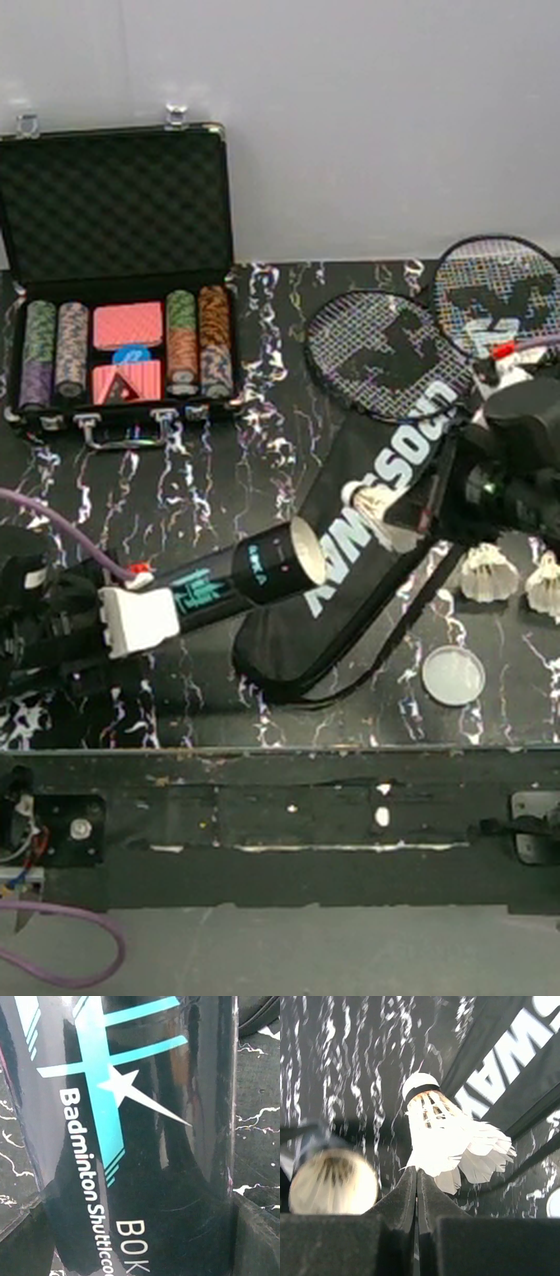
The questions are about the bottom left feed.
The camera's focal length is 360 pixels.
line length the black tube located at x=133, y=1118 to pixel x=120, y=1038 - 1.8 cm
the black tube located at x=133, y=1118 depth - 8.2 cm
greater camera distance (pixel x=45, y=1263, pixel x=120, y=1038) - pixel x=45, y=1263
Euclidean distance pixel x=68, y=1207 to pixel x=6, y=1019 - 4.9 cm
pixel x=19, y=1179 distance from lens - 30.2 cm
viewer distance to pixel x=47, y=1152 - 9.2 cm
